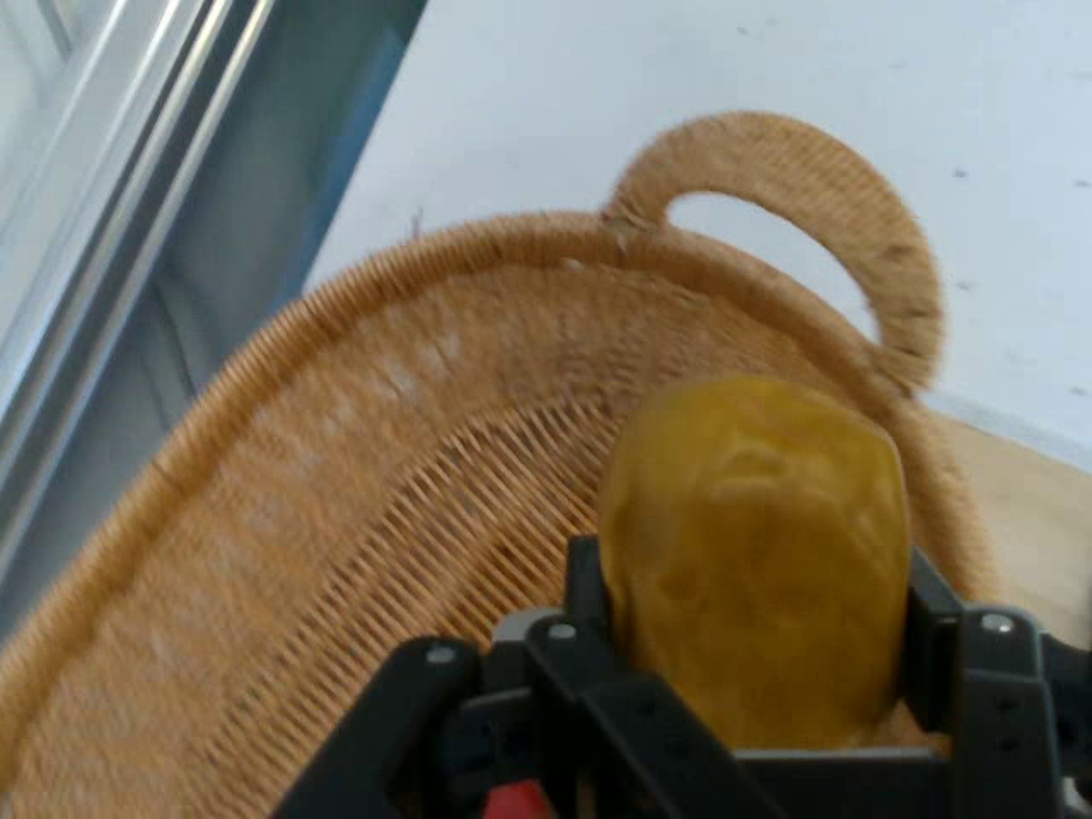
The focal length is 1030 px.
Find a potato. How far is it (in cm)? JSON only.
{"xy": [755, 553], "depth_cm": 14.8}
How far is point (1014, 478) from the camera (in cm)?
35.3
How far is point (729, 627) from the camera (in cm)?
14.8
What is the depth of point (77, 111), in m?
0.63
